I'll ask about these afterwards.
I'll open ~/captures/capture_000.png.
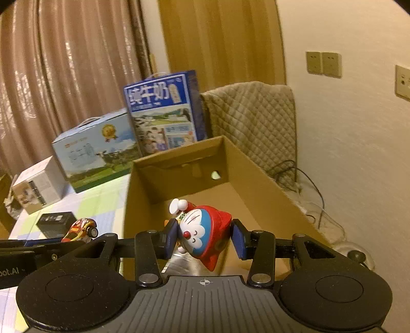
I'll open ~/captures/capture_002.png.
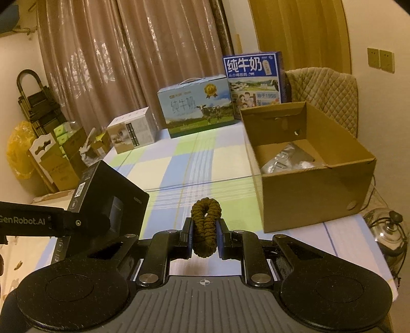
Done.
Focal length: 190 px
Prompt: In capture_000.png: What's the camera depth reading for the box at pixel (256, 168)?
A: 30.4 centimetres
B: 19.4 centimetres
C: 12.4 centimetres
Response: A

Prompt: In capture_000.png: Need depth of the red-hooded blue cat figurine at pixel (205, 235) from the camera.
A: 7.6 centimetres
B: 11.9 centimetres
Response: B

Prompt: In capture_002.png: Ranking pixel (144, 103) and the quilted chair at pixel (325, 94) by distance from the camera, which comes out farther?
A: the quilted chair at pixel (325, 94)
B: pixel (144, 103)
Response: B

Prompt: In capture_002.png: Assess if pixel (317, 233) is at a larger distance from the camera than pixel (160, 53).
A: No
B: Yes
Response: A

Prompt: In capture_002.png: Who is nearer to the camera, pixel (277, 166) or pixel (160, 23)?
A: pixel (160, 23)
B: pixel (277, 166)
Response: B

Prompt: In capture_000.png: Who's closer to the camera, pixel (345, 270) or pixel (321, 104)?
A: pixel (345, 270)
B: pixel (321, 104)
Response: A

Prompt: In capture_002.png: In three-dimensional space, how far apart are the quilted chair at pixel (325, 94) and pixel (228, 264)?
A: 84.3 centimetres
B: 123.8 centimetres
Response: A

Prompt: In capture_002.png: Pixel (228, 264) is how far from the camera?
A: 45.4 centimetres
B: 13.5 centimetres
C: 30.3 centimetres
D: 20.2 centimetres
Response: C

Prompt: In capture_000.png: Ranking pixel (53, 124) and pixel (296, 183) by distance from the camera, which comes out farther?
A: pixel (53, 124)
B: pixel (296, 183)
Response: A

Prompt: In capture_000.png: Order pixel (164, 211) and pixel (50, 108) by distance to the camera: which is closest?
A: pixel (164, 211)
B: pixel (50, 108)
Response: A

